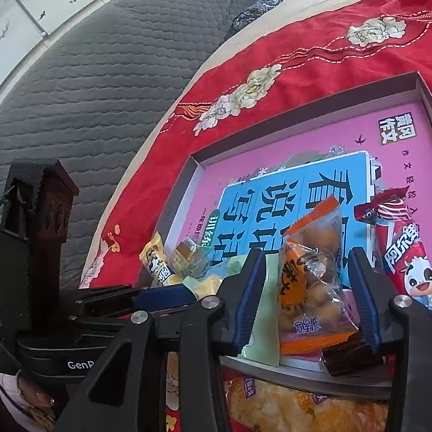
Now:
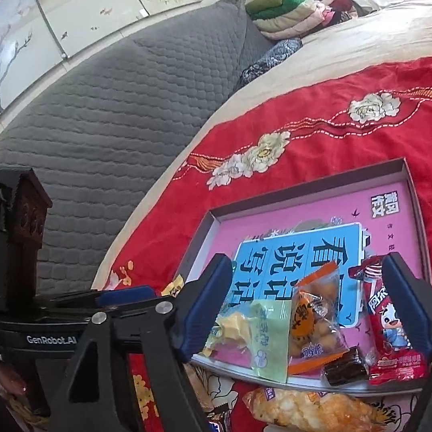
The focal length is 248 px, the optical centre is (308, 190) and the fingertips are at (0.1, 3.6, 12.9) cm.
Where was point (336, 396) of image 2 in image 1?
[337, 405]
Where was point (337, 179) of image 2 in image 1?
[334, 100]
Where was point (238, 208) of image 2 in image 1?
[222, 149]
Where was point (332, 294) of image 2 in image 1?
[332, 244]
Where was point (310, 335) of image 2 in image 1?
[304, 304]
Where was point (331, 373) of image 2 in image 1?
[333, 362]
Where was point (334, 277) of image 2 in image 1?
[334, 219]
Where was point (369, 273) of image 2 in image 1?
[384, 213]
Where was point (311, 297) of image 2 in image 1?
[302, 250]
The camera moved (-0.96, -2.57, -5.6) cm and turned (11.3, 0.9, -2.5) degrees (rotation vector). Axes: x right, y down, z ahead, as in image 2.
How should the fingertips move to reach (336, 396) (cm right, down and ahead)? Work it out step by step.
In image 1: (337, 405)
Lens distortion: large, but it mostly cancels out here
Without the rotation = (337, 405) rotated by (-11.3, -0.9, 2.5) degrees = (327, 511)
Shift in y = 511 - 396 = 115 px
Pixels from centre = 511 - 190 = 321 px
Depth = (focal length * move down - pixels from centre * move ahead) / shift = (248 * (-2.57) - 321 * (-5.6)) / 115 = (-637.36 - (-1797.6)) / 115 = 1160.24 / 115 = 10.1 cm
Right of the camera ≈ 1.5 cm
Down from the camera ≈ 11.4 cm
From the fingertips = (right, down, depth) - fingertips = (1.5, 11.4, 10.1) - (0.1, 3.6, 12.9) = (1.4, 7.8, -2.8) cm
Between the fingers? no
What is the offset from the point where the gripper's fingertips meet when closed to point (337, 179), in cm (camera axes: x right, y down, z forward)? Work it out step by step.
In image 1: (334, 100)
Lens distortion: too large to triangulate
Depth ≈ 29.3 cm
Right of the camera = (x - centre x) * depth / focal length = (337 - 308) * 29.3 / 248 = 3.4 cm
Down from the camera = (y - centre y) * depth / focal length = (179 - 190) * 29.3 / 248 = -1.3 cm
From the fingertips = (right, down, depth) - fingertips = (3.4, -1.3, 29.3) - (0.1, 3.6, 12.9) = (3.3, -4.9, 16.4) cm
Between the fingers? no
